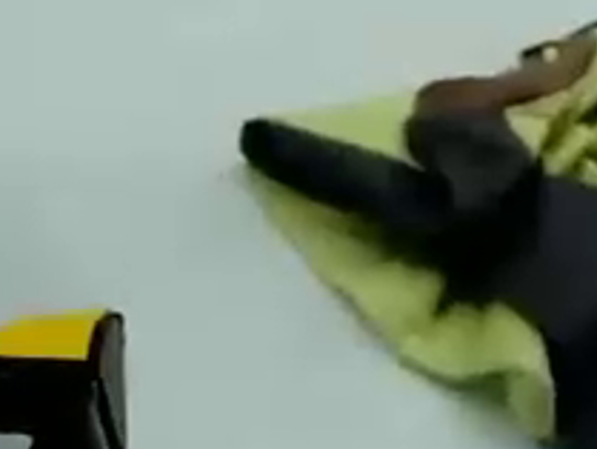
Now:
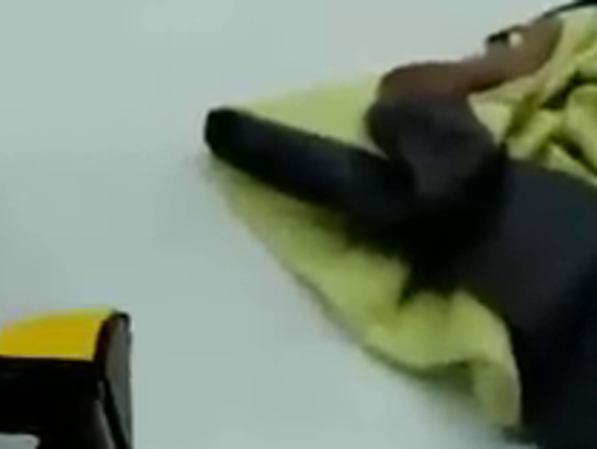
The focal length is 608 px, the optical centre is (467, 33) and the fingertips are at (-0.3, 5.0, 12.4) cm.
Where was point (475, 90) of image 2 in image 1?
[511, 104]
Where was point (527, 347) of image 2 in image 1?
[562, 359]
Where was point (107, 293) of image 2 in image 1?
[115, 298]
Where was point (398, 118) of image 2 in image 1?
[435, 131]
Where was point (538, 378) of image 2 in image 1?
[573, 391]
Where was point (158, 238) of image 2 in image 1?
[189, 248]
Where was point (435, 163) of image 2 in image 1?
[471, 176]
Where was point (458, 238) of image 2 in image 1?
[494, 252]
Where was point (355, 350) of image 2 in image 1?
[389, 360]
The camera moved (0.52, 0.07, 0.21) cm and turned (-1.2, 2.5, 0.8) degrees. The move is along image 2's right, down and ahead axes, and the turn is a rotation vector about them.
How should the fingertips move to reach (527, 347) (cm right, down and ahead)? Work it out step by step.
Match in image 1: (562, 359)
Lens distortion: too large to triangulate
Estimated depth ≈ 17.0 cm
Right of the camera ≈ 1.9 cm
Down from the camera ≈ 9.7 cm
From the fingertips = (right, down, depth) - fingertips = (1.9, 9.7, 17.0) - (-0.3, 5.0, 12.4) = (2.2, 4.7, 4.6) cm
Is that point where the fingertips would close? no
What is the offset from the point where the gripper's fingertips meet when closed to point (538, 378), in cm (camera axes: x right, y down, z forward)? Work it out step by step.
Match in image 1: (573, 391)
Lens distortion: too large to triangulate
Estimated depth ≈ 17.2 cm
Right of the camera ≈ 2.3 cm
Down from the camera ≈ 11.1 cm
From the fingertips = (right, down, depth) - fingertips = (2.3, 11.1, 17.2) - (-0.3, 5.0, 12.4) = (2.6, 6.1, 4.8) cm
Is that point where the fingertips would close? no
